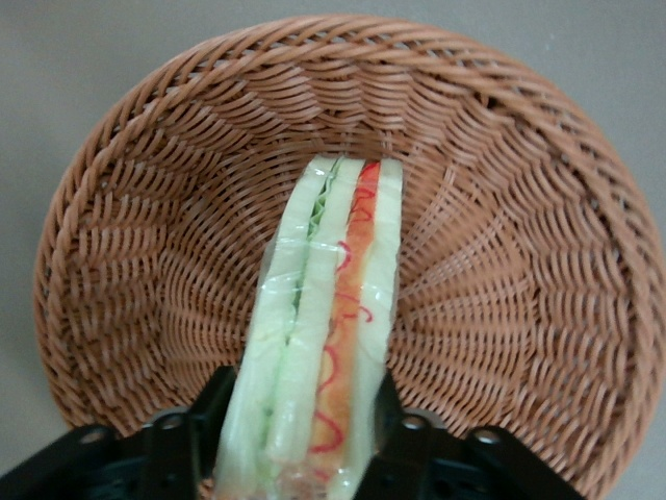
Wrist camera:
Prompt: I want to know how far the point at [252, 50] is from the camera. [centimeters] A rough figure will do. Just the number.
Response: 16

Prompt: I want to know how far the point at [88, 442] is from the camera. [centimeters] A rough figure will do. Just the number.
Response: 10

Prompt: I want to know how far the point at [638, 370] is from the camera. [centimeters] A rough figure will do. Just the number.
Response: 17

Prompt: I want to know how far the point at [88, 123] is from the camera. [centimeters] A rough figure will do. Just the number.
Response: 23

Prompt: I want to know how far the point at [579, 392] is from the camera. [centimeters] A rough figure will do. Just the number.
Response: 20

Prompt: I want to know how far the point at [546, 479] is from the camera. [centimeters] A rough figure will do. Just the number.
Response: 9

